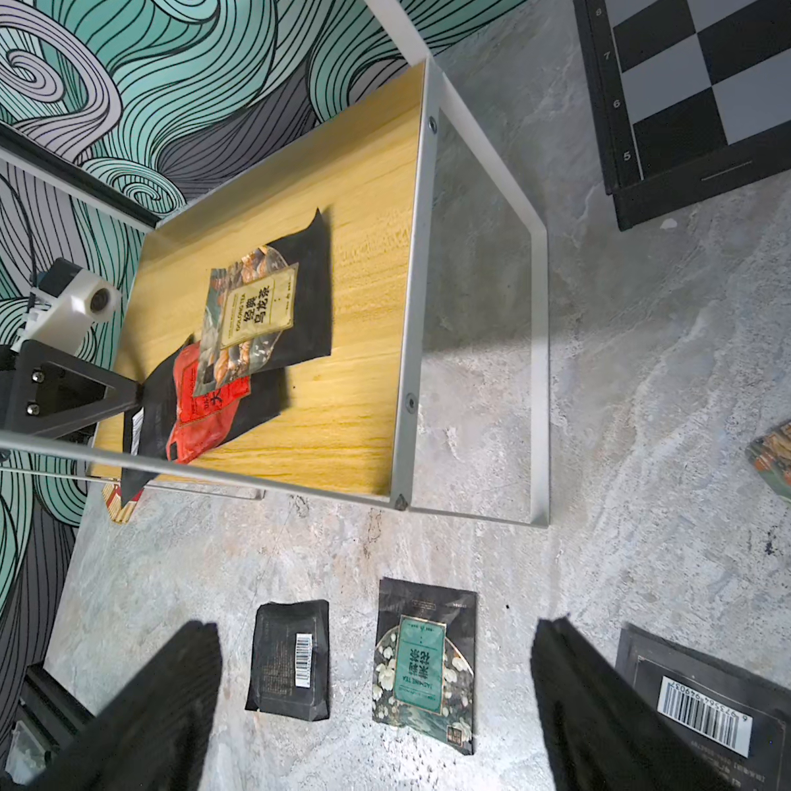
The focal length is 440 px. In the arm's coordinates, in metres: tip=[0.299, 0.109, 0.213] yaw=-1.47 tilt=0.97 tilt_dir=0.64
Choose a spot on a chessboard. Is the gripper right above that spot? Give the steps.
Chessboard: at (735, 89)
Spot straight below the gripper: (593, 587)
Error right in the picture ≈ 0.112 m
Error up in the picture ≈ 0.238 m
Picture right, in the arm's axes = (cos(yaw), sin(yaw)) = (cos(-1.47), sin(-1.47)) = (0.101, -0.995)
Picture up, in the arm's axes = (-sin(yaw), cos(yaw)) = (0.995, 0.101)
Move = error right × picture right + error up × picture up = 0.112 × (0.101, -0.995) + 0.238 × (0.995, 0.101) = (0.248, -0.087) m
Target = tip + move = (0.299, 0.109) + (0.248, -0.087) = (0.547, 0.022) m
Distance to move = √(0.248² + (-0.087)²) = 0.263 m
Lined up (within 0.02 m)? 0.263 ≥ 0.02, so no
